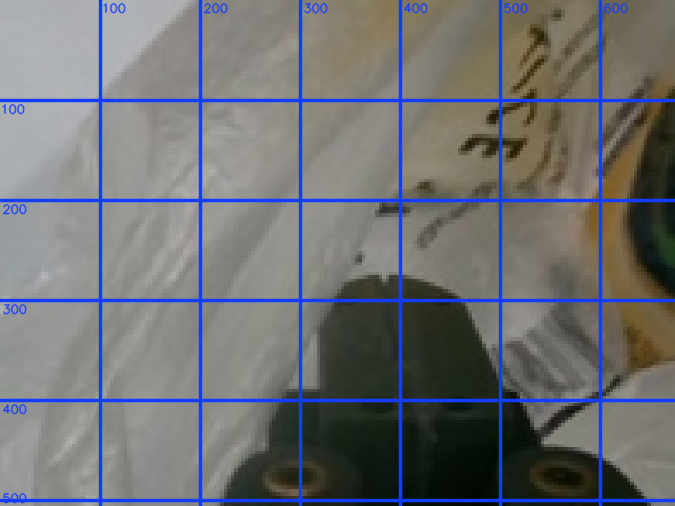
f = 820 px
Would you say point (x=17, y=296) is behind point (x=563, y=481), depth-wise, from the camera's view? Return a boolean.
True

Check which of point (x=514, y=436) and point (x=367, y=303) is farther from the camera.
Point (x=367, y=303)

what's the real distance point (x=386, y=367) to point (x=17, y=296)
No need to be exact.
~136 millimeters

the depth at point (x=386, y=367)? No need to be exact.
~89 millimeters

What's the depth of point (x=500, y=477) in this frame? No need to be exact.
~73 millimeters

